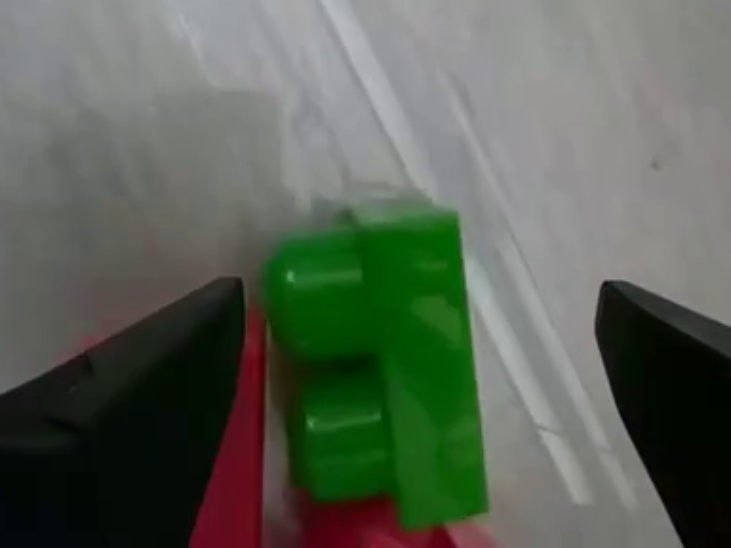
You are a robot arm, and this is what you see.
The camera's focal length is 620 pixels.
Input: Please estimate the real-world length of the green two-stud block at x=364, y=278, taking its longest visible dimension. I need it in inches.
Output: 2.5 in
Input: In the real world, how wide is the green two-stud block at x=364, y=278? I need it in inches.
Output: 1.4 in
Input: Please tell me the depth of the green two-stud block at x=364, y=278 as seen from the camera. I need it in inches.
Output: 4.7 in
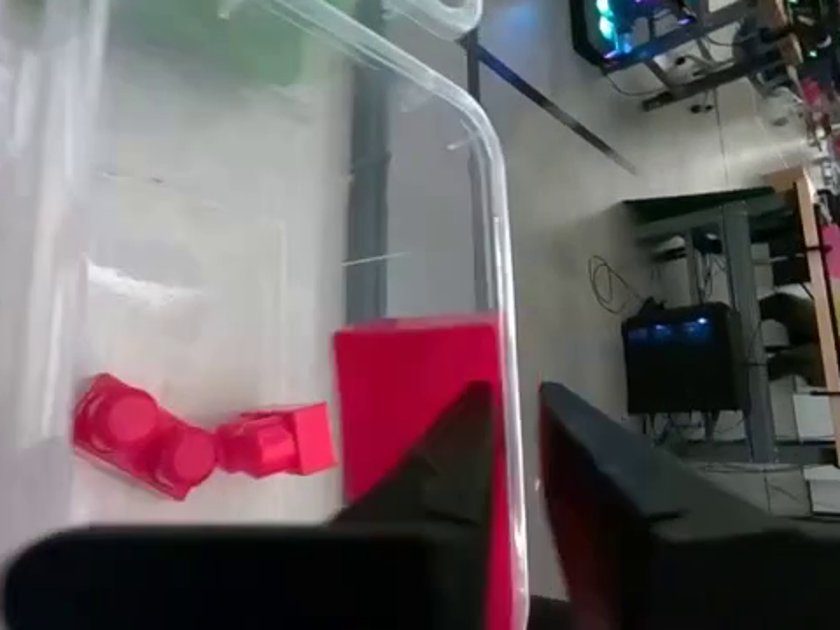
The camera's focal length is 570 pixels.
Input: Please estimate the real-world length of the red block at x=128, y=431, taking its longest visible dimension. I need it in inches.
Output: 2.7 in
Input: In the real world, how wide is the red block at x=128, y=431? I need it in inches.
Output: 1.3 in
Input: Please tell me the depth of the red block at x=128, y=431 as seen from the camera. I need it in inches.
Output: 9.7 in
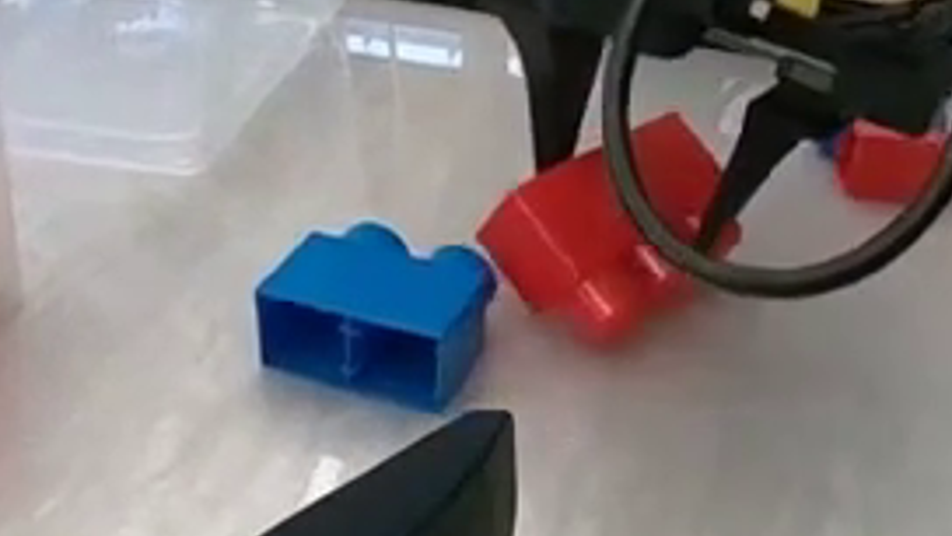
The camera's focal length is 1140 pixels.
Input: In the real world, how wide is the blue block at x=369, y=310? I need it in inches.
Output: 2.7 in
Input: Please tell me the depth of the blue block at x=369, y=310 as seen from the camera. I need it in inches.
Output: 13.6 in
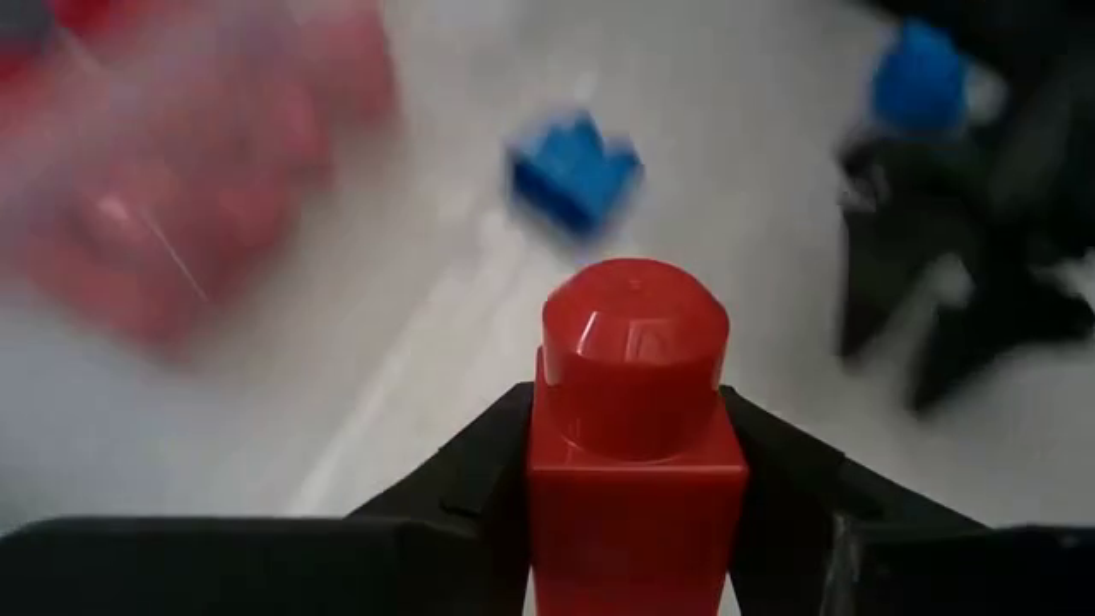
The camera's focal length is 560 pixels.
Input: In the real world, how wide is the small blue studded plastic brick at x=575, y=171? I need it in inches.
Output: 2.3 in
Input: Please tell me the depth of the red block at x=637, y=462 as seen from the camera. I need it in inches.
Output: 3.0 in
